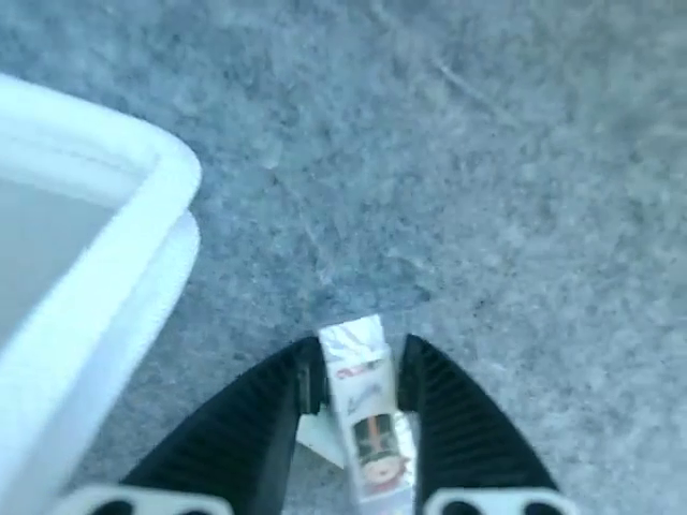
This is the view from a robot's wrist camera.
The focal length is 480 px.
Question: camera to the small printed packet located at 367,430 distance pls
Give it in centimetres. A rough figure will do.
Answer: Somewhere near 12 cm.

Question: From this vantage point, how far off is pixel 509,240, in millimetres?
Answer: Maybe 126 mm.

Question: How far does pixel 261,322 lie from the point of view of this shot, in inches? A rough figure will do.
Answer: About 5 in.

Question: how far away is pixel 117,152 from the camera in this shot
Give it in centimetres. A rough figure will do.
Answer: The camera is 12 cm from pixel 117,152.

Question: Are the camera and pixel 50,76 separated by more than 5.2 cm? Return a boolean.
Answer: true

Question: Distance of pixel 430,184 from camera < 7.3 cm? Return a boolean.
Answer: false

